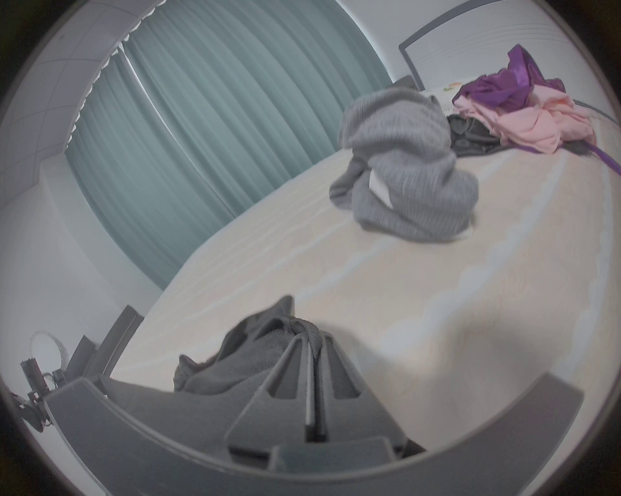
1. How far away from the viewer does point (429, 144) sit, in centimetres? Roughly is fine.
9
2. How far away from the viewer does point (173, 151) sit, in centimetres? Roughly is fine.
102
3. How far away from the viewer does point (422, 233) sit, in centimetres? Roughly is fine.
11
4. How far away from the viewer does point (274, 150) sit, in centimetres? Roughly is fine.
113
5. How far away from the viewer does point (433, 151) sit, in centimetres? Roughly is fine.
9
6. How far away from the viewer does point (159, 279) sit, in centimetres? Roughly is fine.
169
